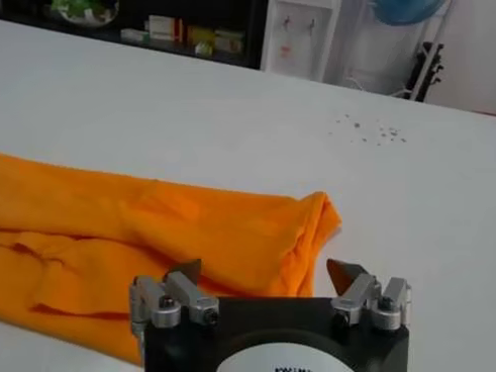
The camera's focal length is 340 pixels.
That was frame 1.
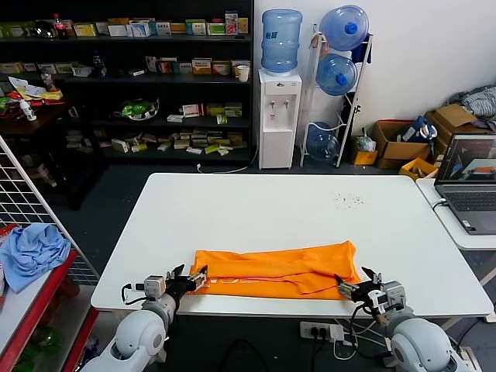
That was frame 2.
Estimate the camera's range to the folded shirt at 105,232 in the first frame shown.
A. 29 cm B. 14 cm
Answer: A
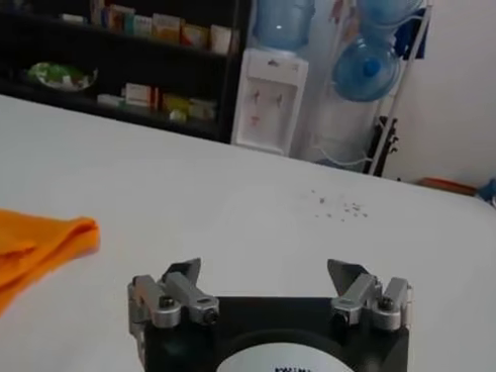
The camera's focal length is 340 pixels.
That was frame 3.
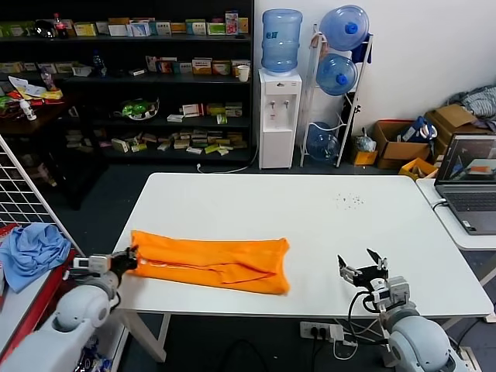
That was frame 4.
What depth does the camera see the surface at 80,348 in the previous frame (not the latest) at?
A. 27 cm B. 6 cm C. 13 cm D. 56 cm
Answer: A
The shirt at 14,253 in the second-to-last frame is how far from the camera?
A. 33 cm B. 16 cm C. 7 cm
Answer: A
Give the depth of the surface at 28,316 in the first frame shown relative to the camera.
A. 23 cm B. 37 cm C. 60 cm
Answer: A
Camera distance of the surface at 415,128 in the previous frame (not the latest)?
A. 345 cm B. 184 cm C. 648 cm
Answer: B
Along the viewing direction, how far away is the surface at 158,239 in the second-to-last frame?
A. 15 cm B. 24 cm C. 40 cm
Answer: C
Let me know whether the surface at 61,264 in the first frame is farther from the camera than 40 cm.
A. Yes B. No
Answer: B
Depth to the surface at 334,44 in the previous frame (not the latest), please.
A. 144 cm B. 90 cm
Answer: A
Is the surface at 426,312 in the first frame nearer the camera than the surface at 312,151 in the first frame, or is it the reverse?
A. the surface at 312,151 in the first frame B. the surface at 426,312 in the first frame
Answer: B
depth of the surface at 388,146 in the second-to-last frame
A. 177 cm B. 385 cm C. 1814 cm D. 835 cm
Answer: A
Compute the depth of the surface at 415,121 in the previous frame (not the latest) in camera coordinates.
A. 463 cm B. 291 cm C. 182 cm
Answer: C
